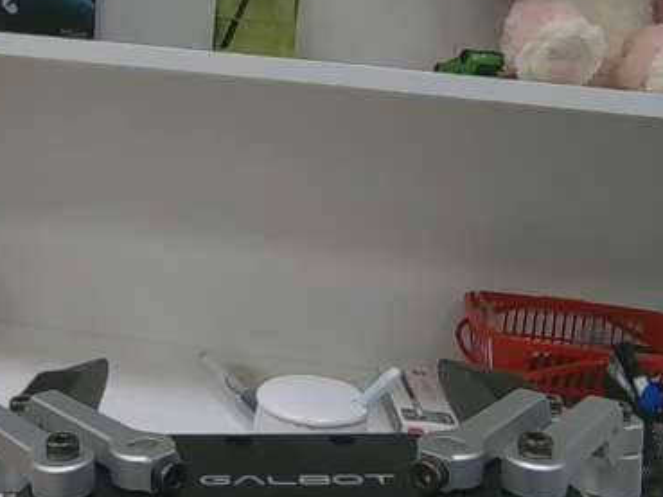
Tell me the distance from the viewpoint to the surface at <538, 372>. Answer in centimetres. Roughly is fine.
around 66 cm
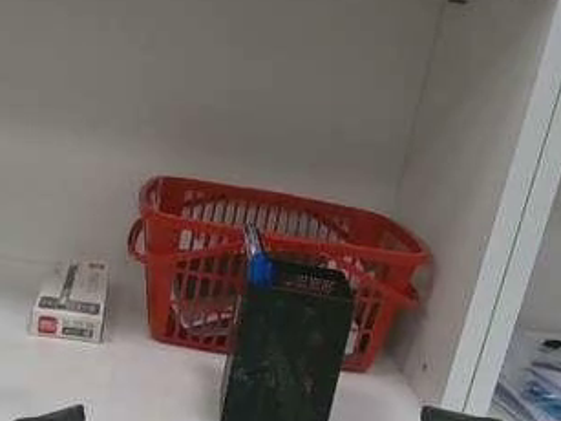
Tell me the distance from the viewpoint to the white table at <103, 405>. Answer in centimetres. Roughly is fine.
around 46 cm
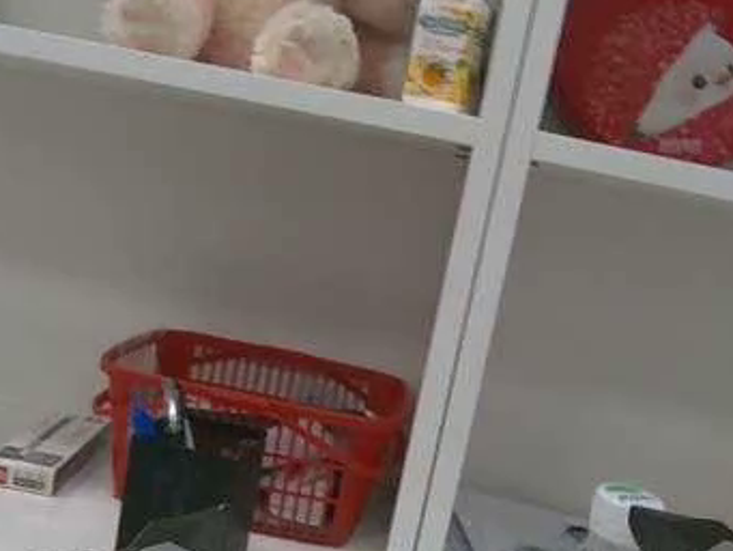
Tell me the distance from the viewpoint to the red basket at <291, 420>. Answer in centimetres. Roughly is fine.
around 61 cm
